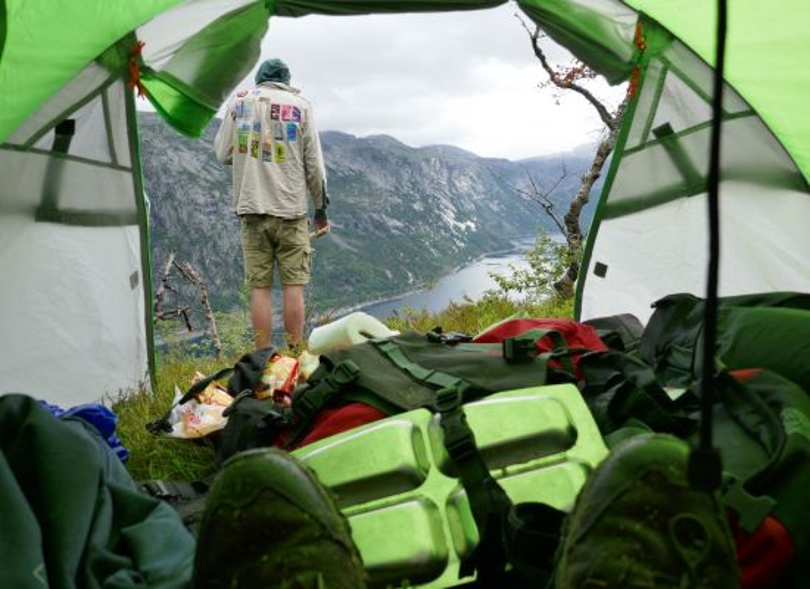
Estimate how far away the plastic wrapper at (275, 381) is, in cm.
307.4
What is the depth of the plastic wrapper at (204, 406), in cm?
295.9
